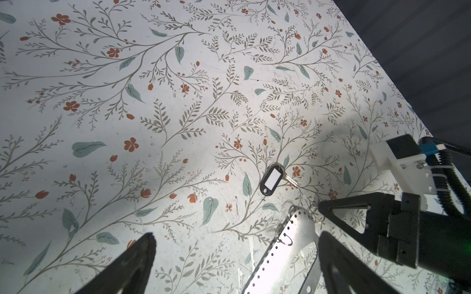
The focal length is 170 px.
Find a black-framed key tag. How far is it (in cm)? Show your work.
Location: (273, 175)
Endpoints: (261, 193), (281, 164)
Apparent span = sqrt((281 - 261)**2 + (193 - 164)**2) = 35 px
Actual span ~ 5.2 cm
Distance from the camera = focal length * actual span / apparent span = 170 * 5.2 / 35 = 25.3 cm
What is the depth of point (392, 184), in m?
0.330
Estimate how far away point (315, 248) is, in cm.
24.5
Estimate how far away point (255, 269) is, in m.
0.213
